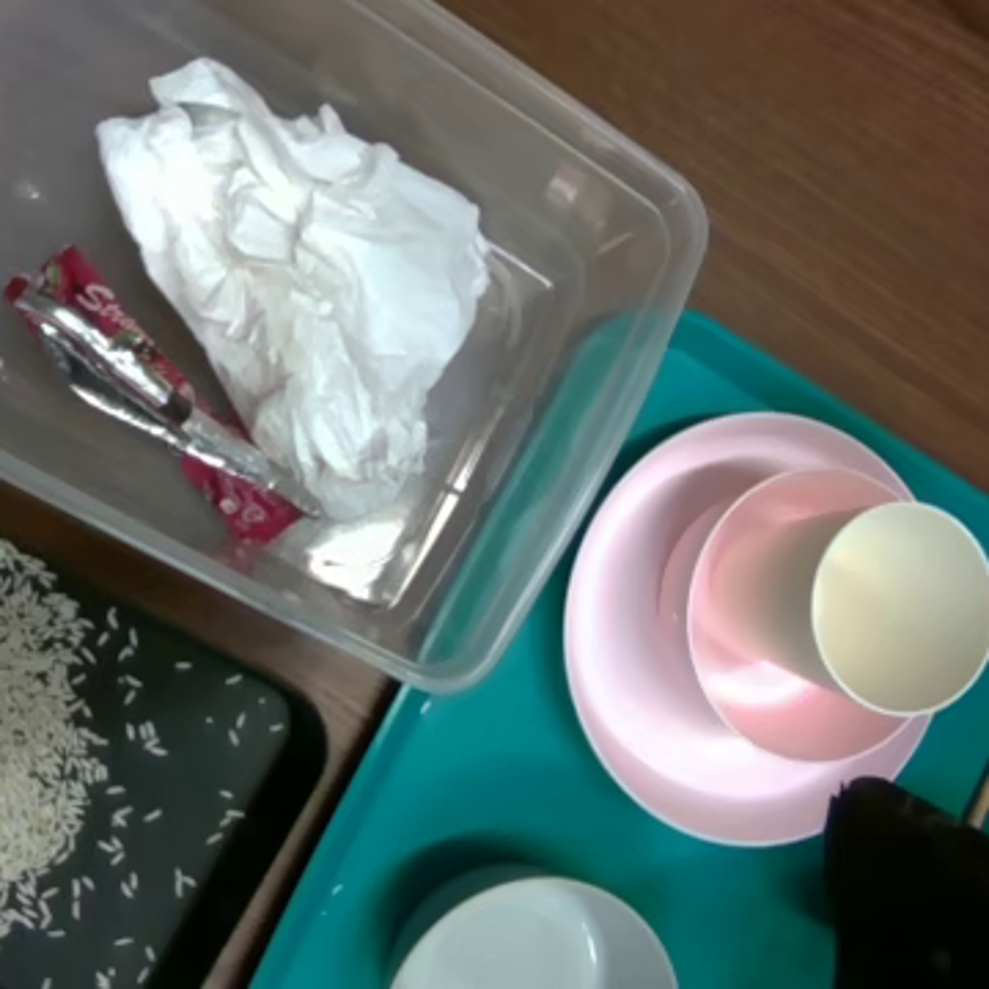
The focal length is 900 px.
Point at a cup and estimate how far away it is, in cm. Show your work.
Location: (850, 592)
Edges: (811, 682), (892, 502)
Span in the image = √((892 − 811)² + (682 − 502)²) = 197 px
Real span ≈ 7.0 cm
Depth = focal length × real span ÷ span in the image = 900 × 7.0 ÷ 197 = 32.0 cm
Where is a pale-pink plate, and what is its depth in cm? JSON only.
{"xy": [734, 795], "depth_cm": 39.5}
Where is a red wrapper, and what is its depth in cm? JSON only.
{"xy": [256, 512], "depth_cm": 34.3}
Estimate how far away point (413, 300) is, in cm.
34.1
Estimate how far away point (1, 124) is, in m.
0.338
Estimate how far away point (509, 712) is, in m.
0.381
